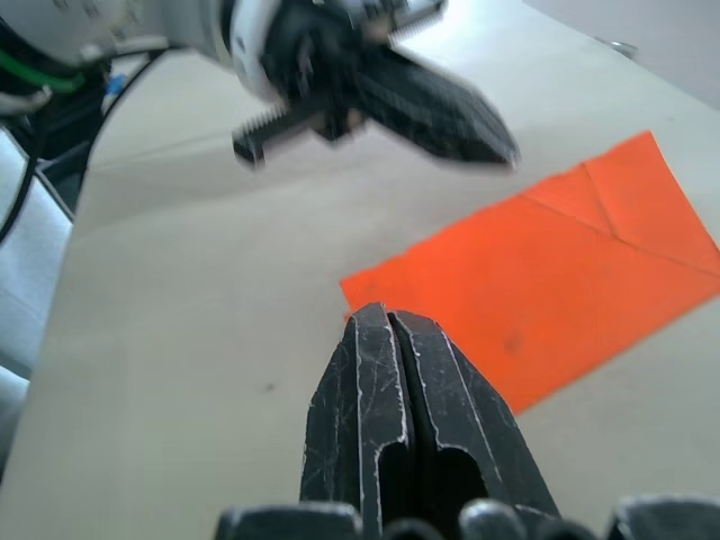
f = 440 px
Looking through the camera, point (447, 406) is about 6.3 cm away.
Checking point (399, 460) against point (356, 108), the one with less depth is point (399, 460).
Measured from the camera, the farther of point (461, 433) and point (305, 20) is point (305, 20).
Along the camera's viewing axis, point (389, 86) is 16.7 cm out.
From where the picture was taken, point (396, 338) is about 7.8 cm away.
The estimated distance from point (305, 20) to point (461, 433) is 16.2 cm.
